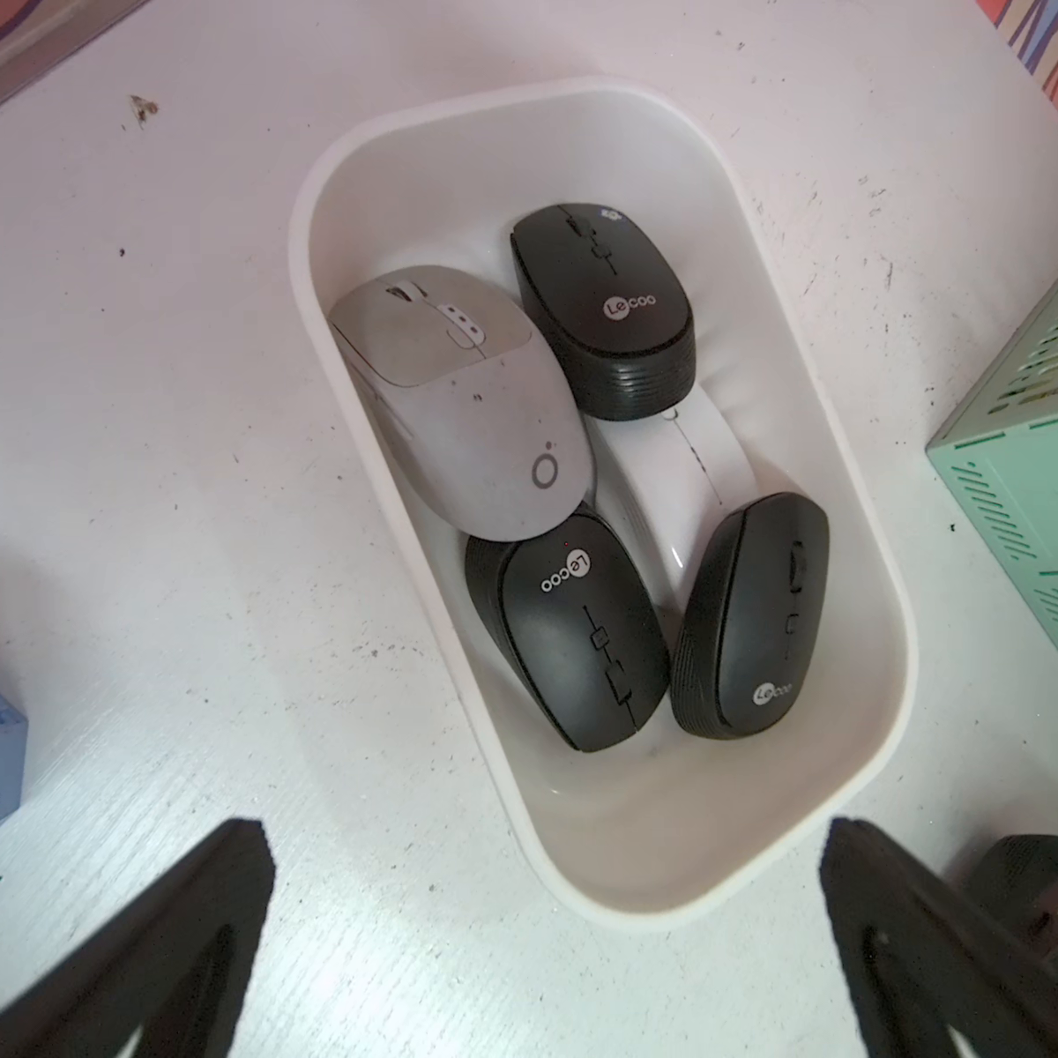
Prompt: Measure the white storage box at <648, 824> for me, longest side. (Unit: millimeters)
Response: roughly 251 mm

